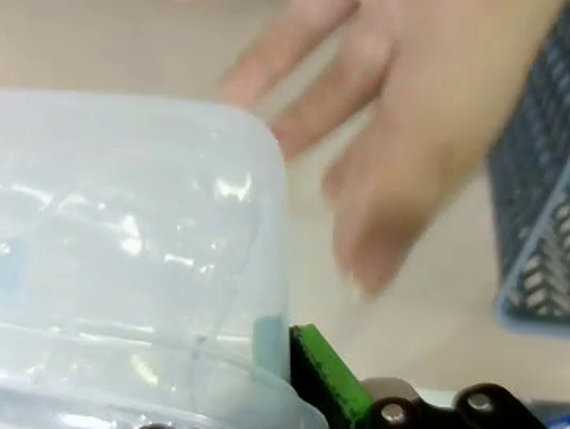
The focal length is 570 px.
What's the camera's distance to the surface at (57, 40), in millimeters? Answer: 331 mm
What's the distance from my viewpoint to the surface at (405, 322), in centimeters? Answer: 49.5 cm
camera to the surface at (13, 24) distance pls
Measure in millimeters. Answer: 323 mm
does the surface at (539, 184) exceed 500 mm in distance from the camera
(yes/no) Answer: no
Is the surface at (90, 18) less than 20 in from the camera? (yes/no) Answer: yes
